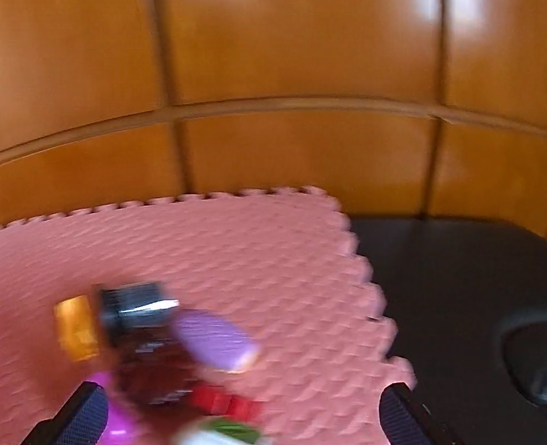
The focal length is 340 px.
**Question:** distance camera the spot at [1, 48]
In centimeters, please.
**Answer:** about 33.6 cm

**Question:** Camera distance of the spot at [318, 356]? In centimeters, please.
**Answer:** about 26.4 cm

**Question:** Tell me if the spot at [215, 98] is farther away than the spot at [460, 198].
**Answer:** no

**Question:** What depth would a depth sensor at the camera report for the spot at [49, 115]? In centimeters, please.
**Answer:** about 41.0 cm

**Question:** How far off is the spot at [72, 218] from whoever took this picture? In centimeters, please.
**Answer:** about 47.0 cm

**Question:** Need depth of the spot at [145, 436] from the camera. In centimeters, please.
**Answer:** about 19.7 cm

**Question:** Distance, the spot at [318, 356] to the spot at [460, 198]? In centimeters, please.
**Answer:** about 43.4 cm

